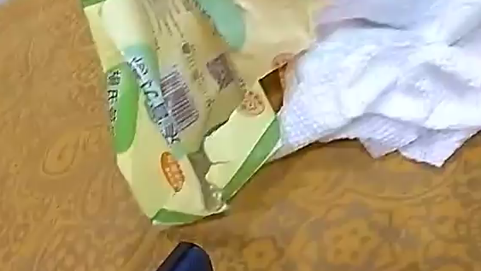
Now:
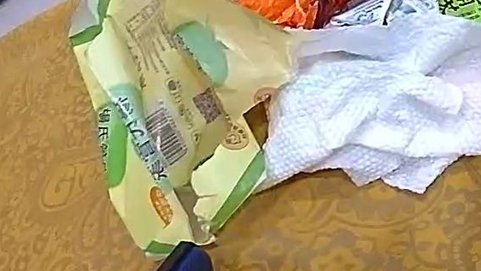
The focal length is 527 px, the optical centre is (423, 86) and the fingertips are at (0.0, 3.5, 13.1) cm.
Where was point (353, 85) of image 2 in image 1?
[375, 53]
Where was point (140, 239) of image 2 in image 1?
[148, 207]
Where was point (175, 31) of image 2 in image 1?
out of view
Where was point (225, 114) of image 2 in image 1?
[240, 80]
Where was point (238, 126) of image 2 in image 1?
[254, 93]
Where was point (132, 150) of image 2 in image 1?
[144, 112]
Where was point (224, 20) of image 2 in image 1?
out of view
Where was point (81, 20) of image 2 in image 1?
out of view
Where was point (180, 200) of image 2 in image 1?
[193, 166]
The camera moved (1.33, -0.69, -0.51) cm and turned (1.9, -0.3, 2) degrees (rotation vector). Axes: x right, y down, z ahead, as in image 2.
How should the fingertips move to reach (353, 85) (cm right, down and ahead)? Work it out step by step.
Match in image 1: (375, 53)
Lens distortion: small
Corrected for the turn = (375, 53) rotated by (-1.9, 0.3, -2) degrees = (377, 72)
Disparity in x = 377 - 353 = 24 px
Pixels from centre = 377 - 423 = -46 px
Depth = (focal length * move right - pixels from centre * move ahead) / disparity = (527 * 1.33 - (-46) * (-0.51)) / 24 = (700.91 - 23.46) / 24 = 677.45 / 24 = 28.2 cm
Right of the camera = (x - centre x) * depth / focal length = (353 - 423) * 28.2 / 527 = -3.7 cm
Down from the camera = (y - centre y) * depth / focal length = (85 - 86) * 28.2 / 527 = -0.1 cm
From the fingertips = (right, down, depth) - fingertips = (-3.7, -0.1, 28.2) - (0.0, 3.5, 13.1) = (-3.7, -3.6, 15.1) cm
Is that point where the fingertips would close? no
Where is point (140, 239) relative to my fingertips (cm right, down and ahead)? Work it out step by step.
Match in image 1: (148, 207)
Lens distortion: too large to triangulate
Estimated depth: about 26.0 cm
Right of the camera: about -16.1 cm
Down from the camera: about 8.7 cm
From the fingertips = (right, down, depth) - fingertips = (-16.1, 8.7, 26.0) - (0.0, 3.5, 13.1) = (-16.1, 5.2, 12.9) cm
Is that point where the fingertips would close? no
